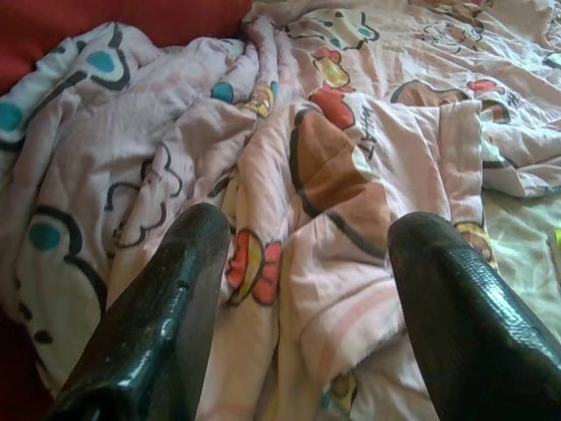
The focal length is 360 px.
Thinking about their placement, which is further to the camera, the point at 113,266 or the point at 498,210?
the point at 498,210

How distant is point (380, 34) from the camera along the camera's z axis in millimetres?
757

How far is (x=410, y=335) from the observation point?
0.090 m

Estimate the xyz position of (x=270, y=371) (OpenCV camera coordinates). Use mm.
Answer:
(-8, 137, 302)

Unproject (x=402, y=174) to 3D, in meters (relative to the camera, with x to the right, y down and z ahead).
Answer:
(0.147, -0.042, 0.423)

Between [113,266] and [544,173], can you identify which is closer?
[113,266]

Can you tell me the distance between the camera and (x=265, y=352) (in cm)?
29.6

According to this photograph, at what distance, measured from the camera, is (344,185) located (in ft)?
1.153

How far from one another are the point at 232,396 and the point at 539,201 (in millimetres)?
476

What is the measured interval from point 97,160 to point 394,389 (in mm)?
335

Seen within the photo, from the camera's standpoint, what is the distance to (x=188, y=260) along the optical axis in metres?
0.072

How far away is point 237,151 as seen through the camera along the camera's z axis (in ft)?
1.312

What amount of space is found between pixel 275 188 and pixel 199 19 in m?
0.397

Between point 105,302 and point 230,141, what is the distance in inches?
8.19

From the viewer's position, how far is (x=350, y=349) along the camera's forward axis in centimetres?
26.2

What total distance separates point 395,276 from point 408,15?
3.073ft

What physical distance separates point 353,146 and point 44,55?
12.77 inches

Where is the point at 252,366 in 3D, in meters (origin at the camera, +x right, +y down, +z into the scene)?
(-0.023, 0.130, 0.296)

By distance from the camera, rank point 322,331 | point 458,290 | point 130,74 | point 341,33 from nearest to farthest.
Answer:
point 458,290, point 322,331, point 130,74, point 341,33

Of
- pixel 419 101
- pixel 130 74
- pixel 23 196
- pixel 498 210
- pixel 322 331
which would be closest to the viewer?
pixel 322 331

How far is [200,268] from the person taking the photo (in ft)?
0.239

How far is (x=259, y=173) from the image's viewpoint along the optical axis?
0.351 meters
